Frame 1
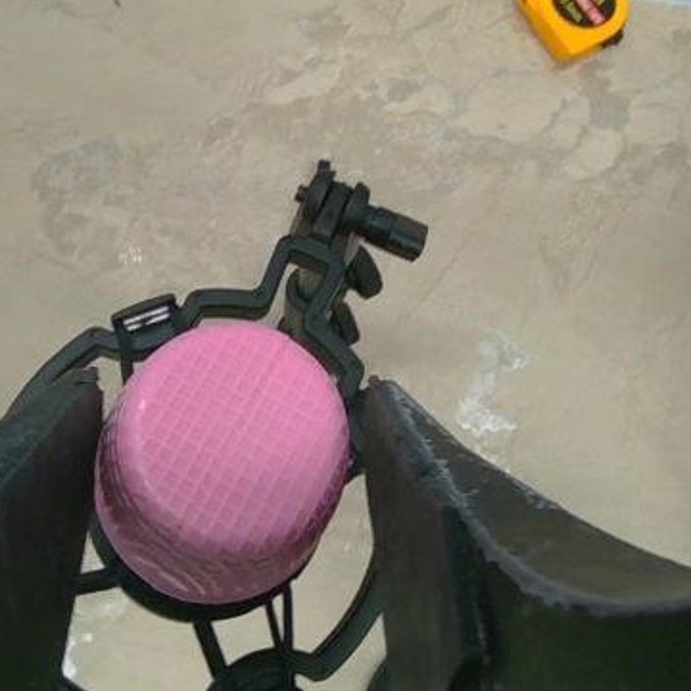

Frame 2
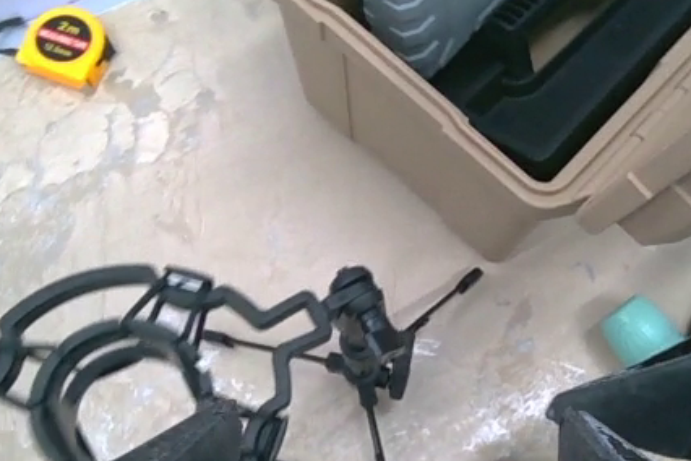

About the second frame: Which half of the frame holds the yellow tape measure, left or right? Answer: left
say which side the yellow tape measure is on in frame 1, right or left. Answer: right
